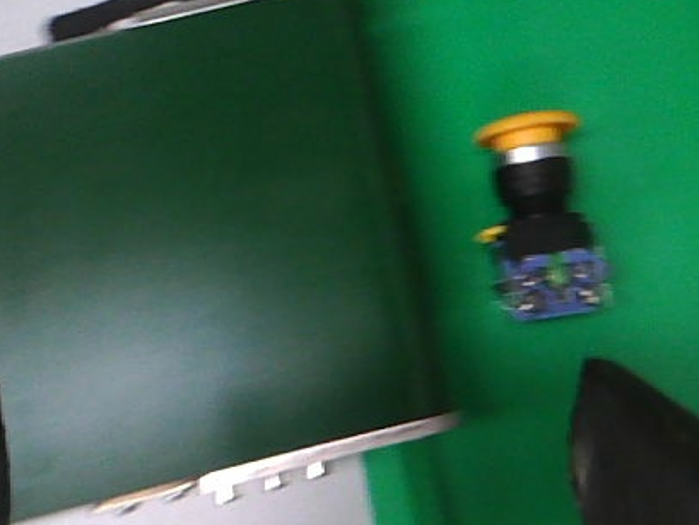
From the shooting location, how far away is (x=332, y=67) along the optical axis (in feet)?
0.927

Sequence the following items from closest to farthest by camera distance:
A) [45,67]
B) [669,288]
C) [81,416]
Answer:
[81,416] → [45,67] → [669,288]

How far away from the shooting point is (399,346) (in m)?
0.267

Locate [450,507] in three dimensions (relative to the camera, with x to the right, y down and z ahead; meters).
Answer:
(0.037, 0.090, 0.323)

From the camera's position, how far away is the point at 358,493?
326mm

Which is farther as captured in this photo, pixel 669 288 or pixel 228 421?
pixel 669 288

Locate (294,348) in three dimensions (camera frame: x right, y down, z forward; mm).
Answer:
(-17, 27, 265)

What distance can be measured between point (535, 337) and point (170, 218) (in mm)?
151

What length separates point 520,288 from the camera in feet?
1.027

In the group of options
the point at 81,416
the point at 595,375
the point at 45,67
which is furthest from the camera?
the point at 45,67

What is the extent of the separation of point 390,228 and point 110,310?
0.094m

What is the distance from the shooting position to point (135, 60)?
0.281 metres

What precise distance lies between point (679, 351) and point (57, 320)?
0.753 ft

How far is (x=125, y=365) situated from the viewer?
262 millimetres

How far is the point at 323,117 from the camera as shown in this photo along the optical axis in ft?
0.918

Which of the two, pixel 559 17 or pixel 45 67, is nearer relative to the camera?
pixel 45 67

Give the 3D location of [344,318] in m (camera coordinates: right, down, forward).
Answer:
(-0.002, 0.018, 0.268)

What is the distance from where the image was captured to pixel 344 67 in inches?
11.14

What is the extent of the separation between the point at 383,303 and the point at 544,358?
0.309 feet

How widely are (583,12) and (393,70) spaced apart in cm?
8.4

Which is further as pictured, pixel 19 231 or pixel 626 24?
pixel 626 24

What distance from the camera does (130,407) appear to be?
10.23 inches

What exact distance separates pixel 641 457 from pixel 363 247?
177 mm
